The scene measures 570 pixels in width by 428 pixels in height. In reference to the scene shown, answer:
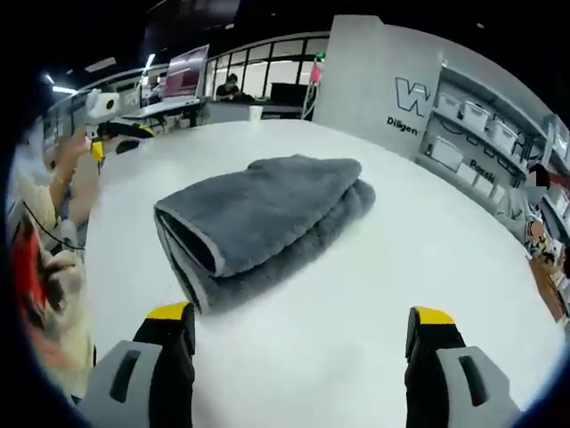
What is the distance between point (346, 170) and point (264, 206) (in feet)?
0.599

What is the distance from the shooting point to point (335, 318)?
6.21 inches

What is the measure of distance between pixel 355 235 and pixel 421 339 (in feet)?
0.669

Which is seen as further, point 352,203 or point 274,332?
point 352,203

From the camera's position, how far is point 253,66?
137.74 inches

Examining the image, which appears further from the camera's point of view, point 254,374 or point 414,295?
point 414,295

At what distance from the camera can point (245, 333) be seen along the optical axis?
0.134 meters

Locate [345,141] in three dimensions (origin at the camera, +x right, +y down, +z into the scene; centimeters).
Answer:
(23.2, -38.2, 80.6)

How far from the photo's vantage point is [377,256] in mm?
233

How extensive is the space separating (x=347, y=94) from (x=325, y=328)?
113.98 inches

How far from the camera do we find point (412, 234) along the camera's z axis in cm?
28.7

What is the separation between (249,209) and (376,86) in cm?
279.8

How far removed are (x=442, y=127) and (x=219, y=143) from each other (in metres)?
2.563

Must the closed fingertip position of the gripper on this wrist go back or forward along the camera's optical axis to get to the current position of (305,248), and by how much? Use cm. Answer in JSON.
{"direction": "forward", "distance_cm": 8.0}

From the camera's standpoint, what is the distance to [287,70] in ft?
10.130

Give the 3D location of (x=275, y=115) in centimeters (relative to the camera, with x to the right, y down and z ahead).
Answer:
(-27.8, -148.4, 230.0)

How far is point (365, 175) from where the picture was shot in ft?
1.545

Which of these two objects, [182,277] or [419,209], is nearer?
[182,277]

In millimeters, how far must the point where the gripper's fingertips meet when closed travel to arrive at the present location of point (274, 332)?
49

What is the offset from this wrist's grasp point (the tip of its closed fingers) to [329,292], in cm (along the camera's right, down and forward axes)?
(2.4, 1.6, 5.3)

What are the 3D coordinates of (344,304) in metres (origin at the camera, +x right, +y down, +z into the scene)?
(0.048, 0.082, 0.171)

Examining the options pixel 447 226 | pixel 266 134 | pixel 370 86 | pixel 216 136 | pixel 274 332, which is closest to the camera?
pixel 274 332

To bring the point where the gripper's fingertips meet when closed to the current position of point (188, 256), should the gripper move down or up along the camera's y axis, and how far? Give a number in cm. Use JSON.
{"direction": "up", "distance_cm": 2.2}

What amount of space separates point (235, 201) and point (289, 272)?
10.5 cm

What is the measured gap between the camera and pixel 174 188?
0.928ft

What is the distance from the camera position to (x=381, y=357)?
127 millimetres

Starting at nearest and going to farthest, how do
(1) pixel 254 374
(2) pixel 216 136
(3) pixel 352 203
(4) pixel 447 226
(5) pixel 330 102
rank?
(1) pixel 254 374 < (3) pixel 352 203 < (4) pixel 447 226 < (2) pixel 216 136 < (5) pixel 330 102
